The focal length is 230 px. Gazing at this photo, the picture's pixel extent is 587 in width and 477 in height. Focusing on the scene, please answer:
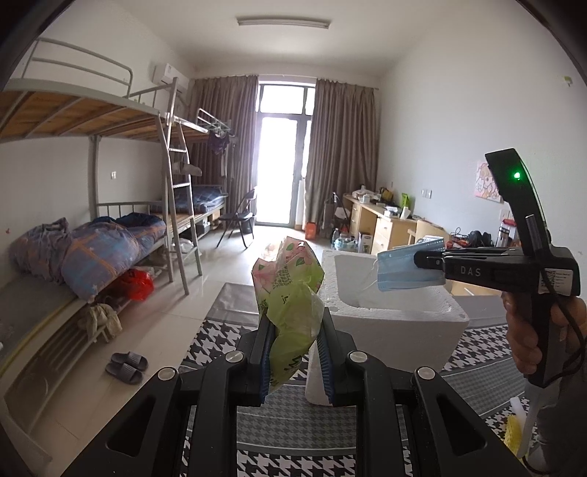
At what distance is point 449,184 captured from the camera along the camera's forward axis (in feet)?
5.489

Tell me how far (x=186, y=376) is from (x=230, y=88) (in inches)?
168.93

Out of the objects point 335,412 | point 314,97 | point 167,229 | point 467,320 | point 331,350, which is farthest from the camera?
point 314,97

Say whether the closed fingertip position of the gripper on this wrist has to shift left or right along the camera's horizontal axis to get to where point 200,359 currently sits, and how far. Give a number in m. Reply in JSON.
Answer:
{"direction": "left", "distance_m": 0.150}

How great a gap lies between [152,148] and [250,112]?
5.566 feet

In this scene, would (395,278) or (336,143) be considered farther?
(336,143)

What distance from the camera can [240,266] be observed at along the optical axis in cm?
240.2

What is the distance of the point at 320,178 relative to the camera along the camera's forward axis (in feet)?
11.836

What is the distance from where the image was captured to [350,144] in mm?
3415

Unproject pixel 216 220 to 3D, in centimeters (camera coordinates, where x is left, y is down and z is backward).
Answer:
(120.1, -54.2, -329.1)

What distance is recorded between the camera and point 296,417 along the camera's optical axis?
0.777 feet

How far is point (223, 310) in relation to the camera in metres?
0.446

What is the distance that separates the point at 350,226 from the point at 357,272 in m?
2.855

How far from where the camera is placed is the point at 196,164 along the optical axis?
3451 mm

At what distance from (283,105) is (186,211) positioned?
2.500 m

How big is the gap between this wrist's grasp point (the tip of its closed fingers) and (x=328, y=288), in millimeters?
119

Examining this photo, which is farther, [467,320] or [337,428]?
[337,428]

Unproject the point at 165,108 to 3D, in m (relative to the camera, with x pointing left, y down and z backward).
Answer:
(2.008, -2.273, -2.513)

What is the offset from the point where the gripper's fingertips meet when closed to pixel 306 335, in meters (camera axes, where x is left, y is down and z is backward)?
(-0.005, 0.000, 0.037)

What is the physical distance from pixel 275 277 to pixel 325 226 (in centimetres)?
335.7

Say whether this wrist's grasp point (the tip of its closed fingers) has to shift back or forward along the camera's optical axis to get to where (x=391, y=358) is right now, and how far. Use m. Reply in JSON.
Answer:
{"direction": "forward", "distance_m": 0.081}

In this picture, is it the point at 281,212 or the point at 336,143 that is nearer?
the point at 336,143

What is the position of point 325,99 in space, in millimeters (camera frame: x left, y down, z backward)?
(-515, -2630, -3136)

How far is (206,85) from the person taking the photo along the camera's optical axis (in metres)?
2.943

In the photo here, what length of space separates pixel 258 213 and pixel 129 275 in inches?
109.72

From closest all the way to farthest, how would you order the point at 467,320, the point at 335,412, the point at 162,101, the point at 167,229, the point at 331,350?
the point at 331,350 → the point at 467,320 → the point at 335,412 → the point at 167,229 → the point at 162,101

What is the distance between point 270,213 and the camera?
398.0cm
